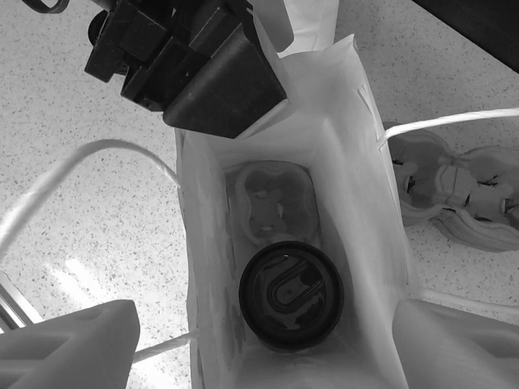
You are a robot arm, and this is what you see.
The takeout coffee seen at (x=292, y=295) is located 6.9 inches from the end effector's fingertips.
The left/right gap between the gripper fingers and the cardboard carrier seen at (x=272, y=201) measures 0.5 inches right.
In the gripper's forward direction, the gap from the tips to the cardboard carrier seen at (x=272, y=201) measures 11.7 inches.
